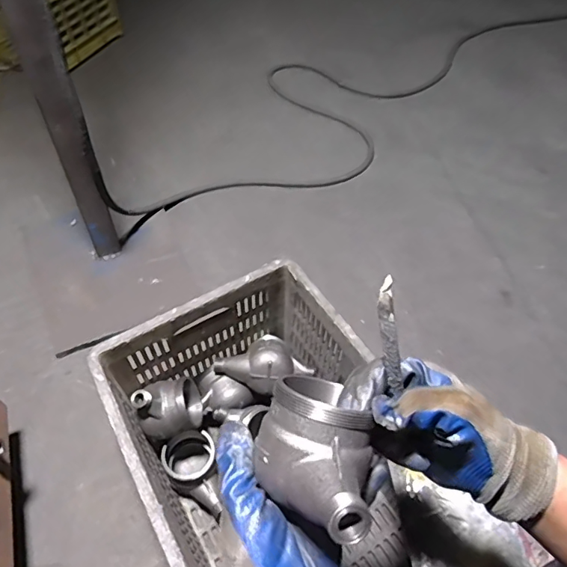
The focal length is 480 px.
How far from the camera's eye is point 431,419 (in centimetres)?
30.6

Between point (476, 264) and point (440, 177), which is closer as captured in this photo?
point (476, 264)

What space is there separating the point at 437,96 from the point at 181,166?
33.67 inches

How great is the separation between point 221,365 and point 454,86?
126.5 cm

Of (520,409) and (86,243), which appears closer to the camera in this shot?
(520,409)

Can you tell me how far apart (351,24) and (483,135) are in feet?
1.655

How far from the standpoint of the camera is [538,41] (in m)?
1.573

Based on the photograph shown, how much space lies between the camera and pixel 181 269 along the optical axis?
1056 mm

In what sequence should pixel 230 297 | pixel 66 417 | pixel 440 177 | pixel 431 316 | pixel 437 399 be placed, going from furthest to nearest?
pixel 440 177, pixel 431 316, pixel 66 417, pixel 230 297, pixel 437 399

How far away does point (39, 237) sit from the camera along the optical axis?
1.061 meters

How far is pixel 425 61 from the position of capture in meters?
1.472

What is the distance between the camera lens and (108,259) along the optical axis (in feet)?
3.348

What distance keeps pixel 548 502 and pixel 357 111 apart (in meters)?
1.300

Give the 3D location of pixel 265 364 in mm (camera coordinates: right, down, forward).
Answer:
(-28, 129, 765)

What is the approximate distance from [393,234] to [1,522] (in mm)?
863

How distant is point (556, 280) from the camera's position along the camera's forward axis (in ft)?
3.462

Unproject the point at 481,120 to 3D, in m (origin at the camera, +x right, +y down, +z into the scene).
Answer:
(0.594, -0.489, 1.447)

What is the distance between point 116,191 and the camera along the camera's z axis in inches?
45.70

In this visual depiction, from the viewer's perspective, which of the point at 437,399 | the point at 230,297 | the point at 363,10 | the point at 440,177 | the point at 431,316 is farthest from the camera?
the point at 363,10

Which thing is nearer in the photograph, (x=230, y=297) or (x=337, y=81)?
(x=230, y=297)

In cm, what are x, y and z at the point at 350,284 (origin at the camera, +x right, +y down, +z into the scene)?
(13.9, 0.2, 100.3)

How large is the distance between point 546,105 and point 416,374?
4.777 feet

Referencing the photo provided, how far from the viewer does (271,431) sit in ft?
1.084
